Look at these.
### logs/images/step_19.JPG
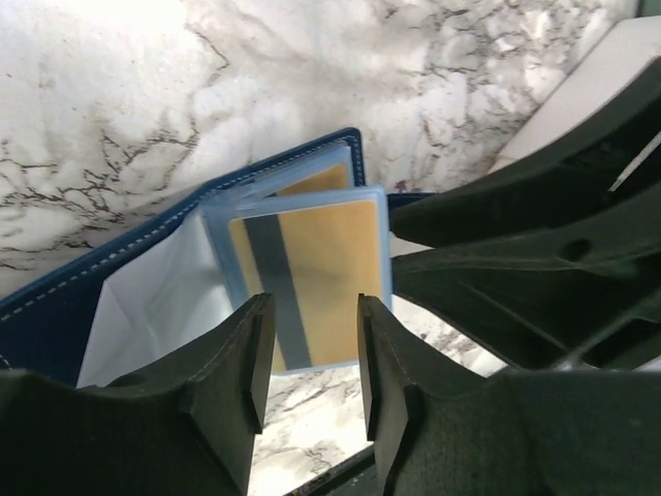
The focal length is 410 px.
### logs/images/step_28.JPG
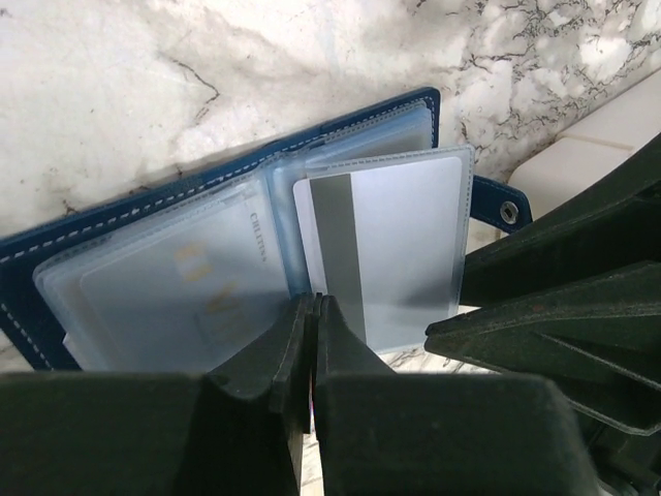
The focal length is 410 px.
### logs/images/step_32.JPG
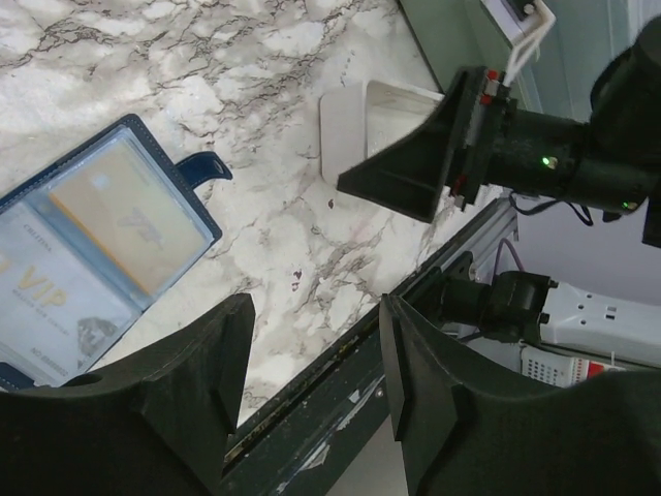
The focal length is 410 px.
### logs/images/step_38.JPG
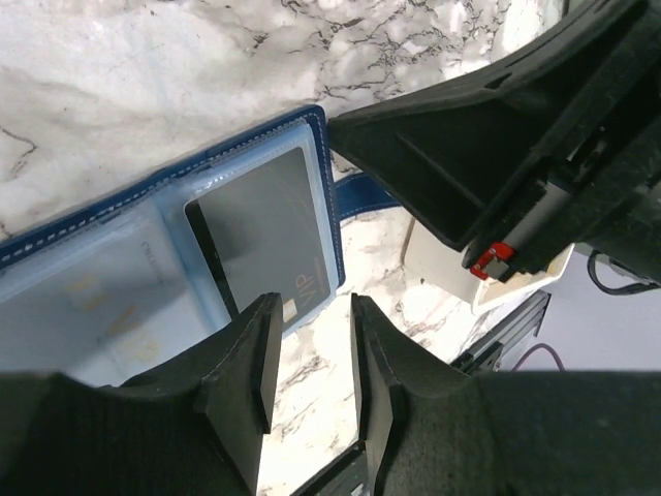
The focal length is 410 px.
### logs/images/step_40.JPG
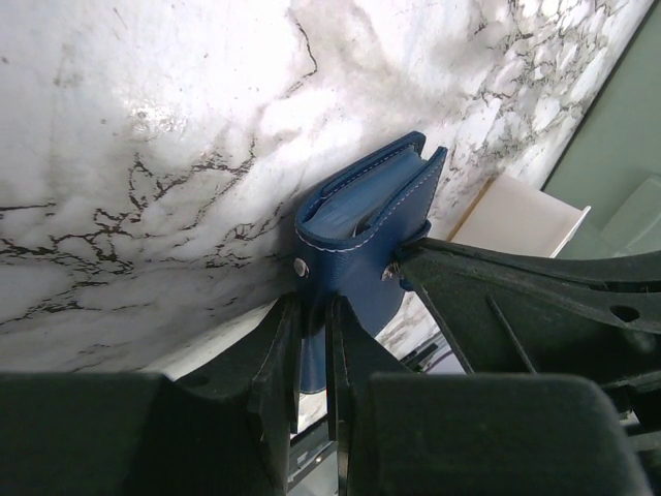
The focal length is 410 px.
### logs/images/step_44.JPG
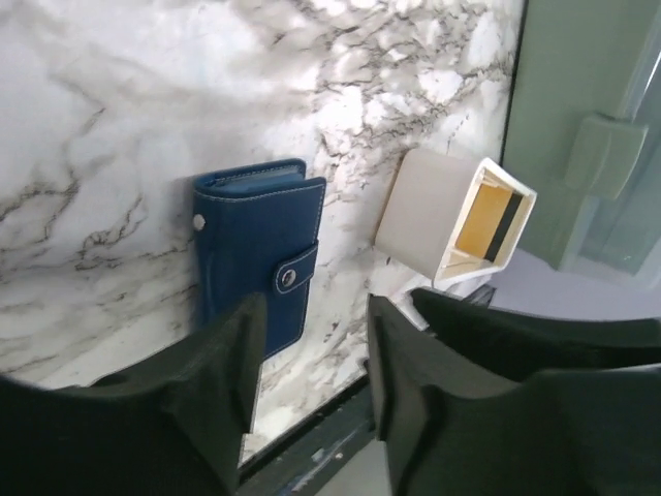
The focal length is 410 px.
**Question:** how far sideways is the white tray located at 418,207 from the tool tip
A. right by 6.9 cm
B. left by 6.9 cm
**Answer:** A

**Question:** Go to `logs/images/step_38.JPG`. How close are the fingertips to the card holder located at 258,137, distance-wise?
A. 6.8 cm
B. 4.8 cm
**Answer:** A

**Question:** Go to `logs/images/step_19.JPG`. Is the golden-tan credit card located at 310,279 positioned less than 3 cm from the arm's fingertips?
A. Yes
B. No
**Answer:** A

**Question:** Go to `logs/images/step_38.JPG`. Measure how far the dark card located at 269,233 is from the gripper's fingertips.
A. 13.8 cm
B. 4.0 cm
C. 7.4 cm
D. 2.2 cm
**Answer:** B

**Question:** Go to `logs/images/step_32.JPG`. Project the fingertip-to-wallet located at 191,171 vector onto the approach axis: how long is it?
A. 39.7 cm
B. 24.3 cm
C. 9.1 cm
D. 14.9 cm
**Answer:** D

